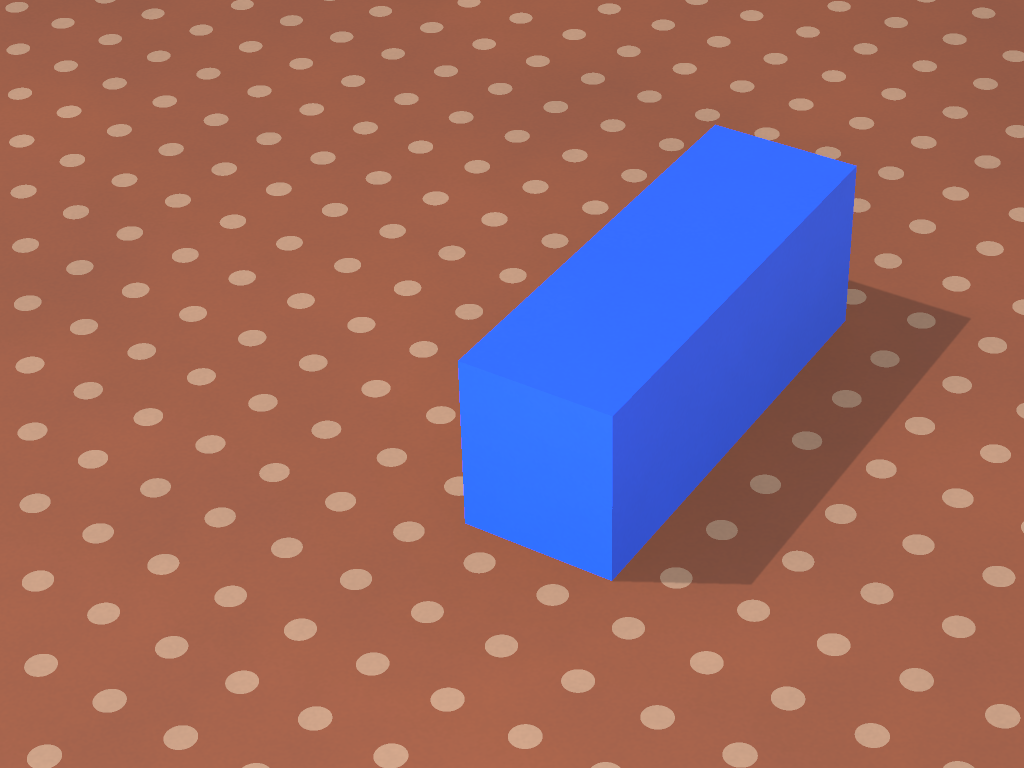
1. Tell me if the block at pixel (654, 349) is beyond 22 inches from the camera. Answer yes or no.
no
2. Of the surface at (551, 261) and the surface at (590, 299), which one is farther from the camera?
That would be the surface at (551, 261).
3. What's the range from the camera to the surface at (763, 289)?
The depth is 17.3 inches.
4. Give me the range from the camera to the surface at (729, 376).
It's 17.3 inches away.
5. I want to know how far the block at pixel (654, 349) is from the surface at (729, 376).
~1.1 inches
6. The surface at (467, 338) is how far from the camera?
Close to 18.9 inches.
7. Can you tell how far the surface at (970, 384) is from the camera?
That's 18.3 inches.
